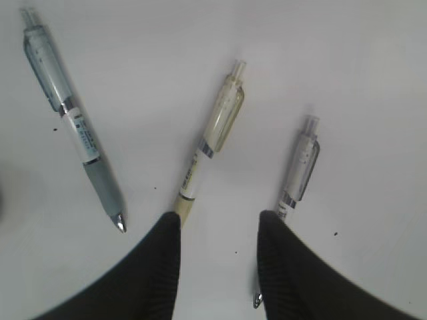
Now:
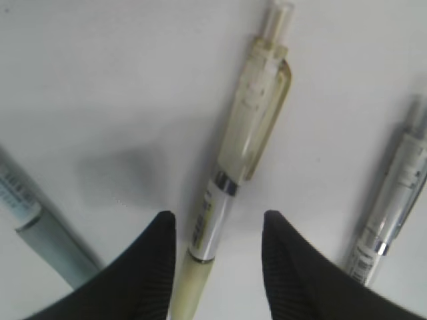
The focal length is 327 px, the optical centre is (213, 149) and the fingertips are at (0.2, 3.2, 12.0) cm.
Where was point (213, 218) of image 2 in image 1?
[197, 169]
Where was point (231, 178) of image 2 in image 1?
[210, 147]
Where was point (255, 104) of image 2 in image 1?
[225, 106]
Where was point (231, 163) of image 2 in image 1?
[210, 138]
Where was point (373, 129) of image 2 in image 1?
[286, 130]
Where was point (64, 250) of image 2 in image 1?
[106, 183]
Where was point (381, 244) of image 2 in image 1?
[291, 200]
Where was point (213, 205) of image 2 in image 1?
[198, 161]
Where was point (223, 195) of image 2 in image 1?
[205, 156]
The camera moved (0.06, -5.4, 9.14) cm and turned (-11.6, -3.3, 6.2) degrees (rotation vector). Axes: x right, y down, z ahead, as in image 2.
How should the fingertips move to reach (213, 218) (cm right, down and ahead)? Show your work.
Match in image 1: (197, 169)
Lens distortion: small
With the camera's turn undone = (197, 169) rotated by (11.6, 3.3, -6.2) degrees = (214, 103)
Disparity in y = 103 - 218 = -115 px
Pixels from centre = 103 - 149 = -46 px
Depth = (focal length · move down - pixels from centre · move ahead) / disparity = (327 · (-5.4) - (-46) · 9.14) / (-115) = (-1765.8 - (-420.44)) / (-115) = -1345.36 / (-115) = 11.7 cm
Right of the camera = (x - centre x) · depth / focal length = (213 - 213) · 11.7 / 327 = 0.0 cm
Down from the camera = (y - centre y) · depth / focal length = (218 - 149) · 11.7 / 327 = 2.5 cm
Offset = (right, down, depth) - fingertips = (0.0, 2.5, 11.7) - (0.2, 3.2, 12.0) = (-0.2, -0.7, -0.3) cm
Between the fingers? yes
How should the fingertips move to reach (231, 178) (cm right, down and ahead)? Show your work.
Match in image 1: (210, 147)
Lens distortion: small
With the camera's turn undone = (210, 147) rotated by (11.6, 3.3, -6.2) degrees = (225, 79)
Disparity in y = 79 - 178 = -99 px
Pixels from centre = 79 - 149 = -70 px
Depth = (focal length · move down - pixels from centre · move ahead) / disparity = (327 · (-5.4) - (-70) · 9.14) / (-99) = (-1765.8 - (-639.8)) / (-99) = -1126 / (-99) = 11.4 cm
Right of the camera = (x - centre x) · depth / focal length = (231 - 213) · 11.4 / 327 = 0.6 cm
Down from the camera = (y - centre y) · depth / focal length = (178 - 149) · 11.4 / 327 = 1.0 cm
Offset = (right, down, depth) - fingertips = (0.6, 1.0, 11.4) - (0.2, 3.2, 12.0) = (0.4, -2.2, -0.6) cm
Between the fingers? no
